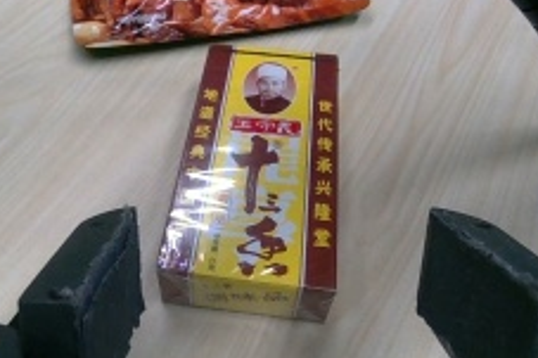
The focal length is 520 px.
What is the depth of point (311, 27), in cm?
28.2
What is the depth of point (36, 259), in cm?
19.2
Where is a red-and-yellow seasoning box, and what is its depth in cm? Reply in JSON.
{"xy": [250, 250], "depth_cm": 16.9}
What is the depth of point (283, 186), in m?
0.185
